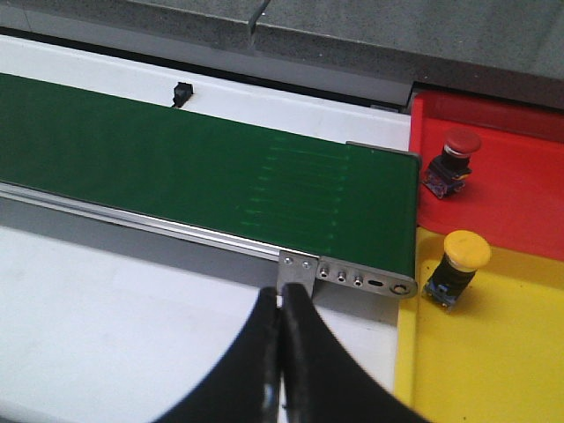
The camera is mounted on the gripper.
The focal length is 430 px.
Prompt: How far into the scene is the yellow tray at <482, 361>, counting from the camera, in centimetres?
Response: The camera is 37.1 cm from the yellow tray at <482, 361>.

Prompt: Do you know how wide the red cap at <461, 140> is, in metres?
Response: Something like 0.035 m.

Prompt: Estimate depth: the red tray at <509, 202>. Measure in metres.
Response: Somewhere near 0.499 m.

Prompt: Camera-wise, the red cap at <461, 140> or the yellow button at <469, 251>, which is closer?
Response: That would be the yellow button.

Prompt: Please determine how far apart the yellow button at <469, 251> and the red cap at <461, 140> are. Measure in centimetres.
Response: ~14.4 cm

